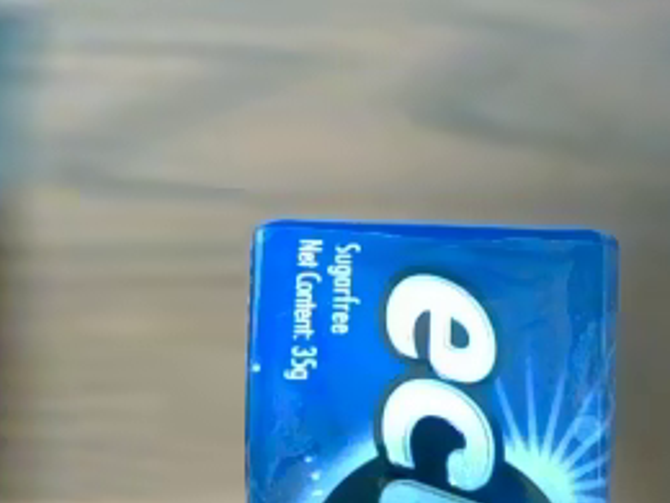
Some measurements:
In camera coordinates, the blue Eclipse mint pack at (x=436, y=491) has a depth of 74 millimeters.
The z-distance from the camera to the surface at (x=408, y=488) is 75 millimeters.
Between the surface at (x=94, y=21) and the surface at (x=217, y=359), the one closer to the camera is the surface at (x=217, y=359).
